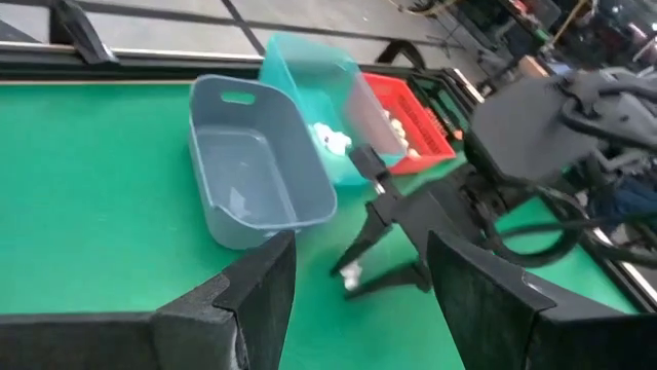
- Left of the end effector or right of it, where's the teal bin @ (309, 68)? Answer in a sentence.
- To grasp the teal bin @ (309, 68), the jaws have to slide left.
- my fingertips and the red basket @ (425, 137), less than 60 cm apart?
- Yes
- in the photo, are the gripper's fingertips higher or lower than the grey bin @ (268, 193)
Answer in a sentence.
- The gripper's fingertips are lower in the photo.
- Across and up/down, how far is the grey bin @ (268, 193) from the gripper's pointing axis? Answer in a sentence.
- The in-plane displacement from the gripper axis to the grey bin @ (268, 193) amounts to 7.3 cm left and 6.1 cm down.
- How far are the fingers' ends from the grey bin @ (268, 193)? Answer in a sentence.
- Measured at the fingertips, my distance to the grey bin @ (268, 193) is 23.0 cm.
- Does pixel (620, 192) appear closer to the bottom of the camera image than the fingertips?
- No.
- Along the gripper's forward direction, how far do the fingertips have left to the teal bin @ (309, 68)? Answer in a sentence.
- The approach-axis offset between the TCP and the teal bin @ (309, 68) is 34.7 cm.
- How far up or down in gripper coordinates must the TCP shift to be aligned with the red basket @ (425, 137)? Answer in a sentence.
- In the gripper frame, the vertical correction needed to align with the red basket @ (425, 137) is 4.3 cm down.
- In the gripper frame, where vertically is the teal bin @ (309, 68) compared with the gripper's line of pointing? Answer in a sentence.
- The up/down offset of the teal bin @ (309, 68) from the tool axis, in the end effector's frame, is 5.4 cm up.
